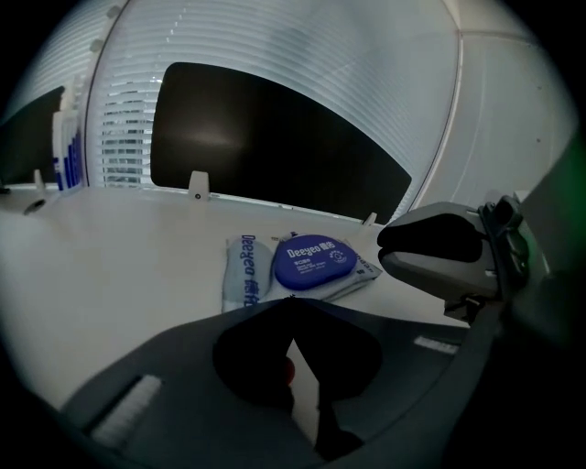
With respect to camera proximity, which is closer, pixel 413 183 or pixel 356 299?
pixel 356 299

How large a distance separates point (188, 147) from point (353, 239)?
0.418 meters

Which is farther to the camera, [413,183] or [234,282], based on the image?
[413,183]

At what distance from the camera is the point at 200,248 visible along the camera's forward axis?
0.160 meters

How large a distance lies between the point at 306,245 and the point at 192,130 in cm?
27.7

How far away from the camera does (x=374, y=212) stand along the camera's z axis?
19.00 inches

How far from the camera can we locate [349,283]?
0.155 meters

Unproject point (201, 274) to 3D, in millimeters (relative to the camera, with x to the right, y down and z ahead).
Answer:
(-101, 46, 133)

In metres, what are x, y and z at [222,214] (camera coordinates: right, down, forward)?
(-0.130, -0.034, 0.235)

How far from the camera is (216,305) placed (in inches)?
4.48

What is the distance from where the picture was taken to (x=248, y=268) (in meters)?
0.135

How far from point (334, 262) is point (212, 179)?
10.69 inches

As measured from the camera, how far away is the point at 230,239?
171mm

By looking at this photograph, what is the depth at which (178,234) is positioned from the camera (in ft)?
0.533

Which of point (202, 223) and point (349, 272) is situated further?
point (202, 223)

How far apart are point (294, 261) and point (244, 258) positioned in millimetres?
55

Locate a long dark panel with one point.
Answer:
(274, 137)

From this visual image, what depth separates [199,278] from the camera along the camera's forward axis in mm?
128
